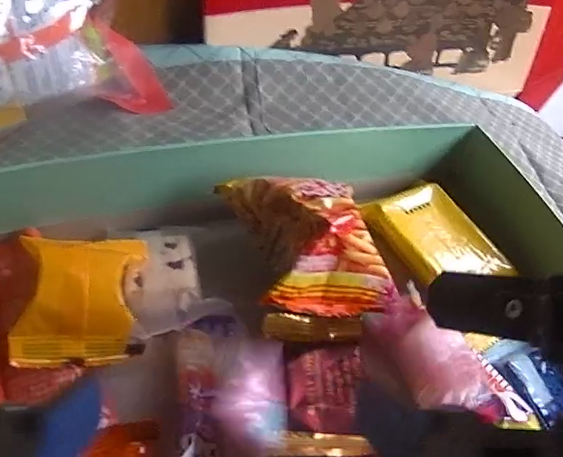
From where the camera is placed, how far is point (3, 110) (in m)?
0.297

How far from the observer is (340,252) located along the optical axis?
23.7 cm

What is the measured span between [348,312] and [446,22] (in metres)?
0.330

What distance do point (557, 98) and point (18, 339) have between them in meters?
0.704

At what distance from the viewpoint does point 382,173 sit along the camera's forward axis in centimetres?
33.0

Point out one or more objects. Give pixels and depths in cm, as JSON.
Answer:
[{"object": "blurred pink pack", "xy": [251, 395], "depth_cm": 21.8}, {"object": "orange pack", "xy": [69, 304], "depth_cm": 20.2}, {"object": "green box", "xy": [149, 163], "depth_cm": 25.5}]

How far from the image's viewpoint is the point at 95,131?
339mm

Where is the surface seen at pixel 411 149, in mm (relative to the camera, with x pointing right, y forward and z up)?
(81, 326, 49)

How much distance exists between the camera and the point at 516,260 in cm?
31.5

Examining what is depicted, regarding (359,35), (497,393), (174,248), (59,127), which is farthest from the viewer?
(359,35)

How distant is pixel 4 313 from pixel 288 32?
31.1cm

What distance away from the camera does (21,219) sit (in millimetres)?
245

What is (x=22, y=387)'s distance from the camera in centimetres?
19.2

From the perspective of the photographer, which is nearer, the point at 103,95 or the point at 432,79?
the point at 103,95

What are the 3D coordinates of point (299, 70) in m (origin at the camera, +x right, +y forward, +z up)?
(0.016, 0.411, 0.124)

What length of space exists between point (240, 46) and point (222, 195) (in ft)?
0.625

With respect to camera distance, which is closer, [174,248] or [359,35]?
[174,248]

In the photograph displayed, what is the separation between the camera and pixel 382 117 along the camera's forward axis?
41.4 centimetres
